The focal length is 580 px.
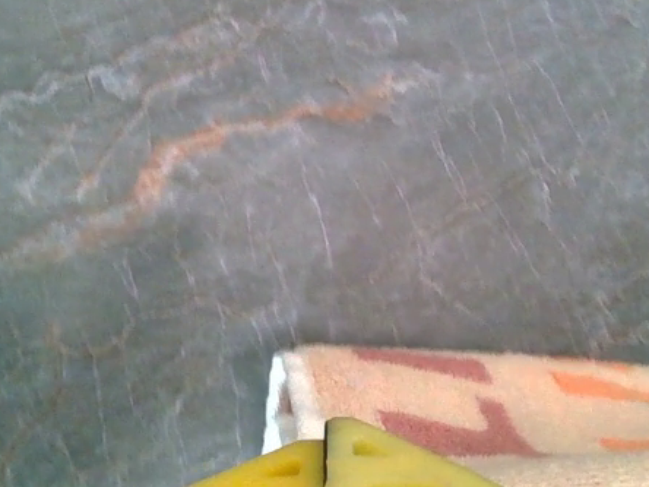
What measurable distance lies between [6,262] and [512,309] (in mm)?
152

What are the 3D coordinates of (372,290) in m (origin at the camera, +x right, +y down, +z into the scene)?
(0.014, 0.014, 0.176)

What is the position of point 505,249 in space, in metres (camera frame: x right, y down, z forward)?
(0.059, 0.002, 0.190)

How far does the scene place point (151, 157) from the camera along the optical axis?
0.158 m

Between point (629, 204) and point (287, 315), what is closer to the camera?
point (287, 315)

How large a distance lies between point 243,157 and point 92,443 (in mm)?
88

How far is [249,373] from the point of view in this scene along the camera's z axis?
0.542 ft

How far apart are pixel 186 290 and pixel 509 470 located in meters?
0.094

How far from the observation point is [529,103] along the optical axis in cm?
19.3

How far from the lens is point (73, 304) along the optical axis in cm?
15.2

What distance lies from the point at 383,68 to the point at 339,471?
0.438 ft

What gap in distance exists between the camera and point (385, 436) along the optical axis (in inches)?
3.43

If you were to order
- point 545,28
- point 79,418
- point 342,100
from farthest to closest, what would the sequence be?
point 545,28
point 342,100
point 79,418

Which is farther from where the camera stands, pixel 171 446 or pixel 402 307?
pixel 402 307

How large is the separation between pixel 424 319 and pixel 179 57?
107 millimetres

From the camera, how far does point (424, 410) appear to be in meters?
0.138

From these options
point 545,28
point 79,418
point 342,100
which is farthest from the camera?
point 545,28

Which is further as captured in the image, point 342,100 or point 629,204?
point 629,204

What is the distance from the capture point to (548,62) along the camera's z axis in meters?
0.196

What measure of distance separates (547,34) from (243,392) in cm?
15.4

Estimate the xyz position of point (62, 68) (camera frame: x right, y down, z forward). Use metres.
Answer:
(-0.070, -0.047, 0.151)

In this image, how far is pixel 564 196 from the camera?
197 mm

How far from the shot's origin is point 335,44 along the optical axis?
0.569 ft
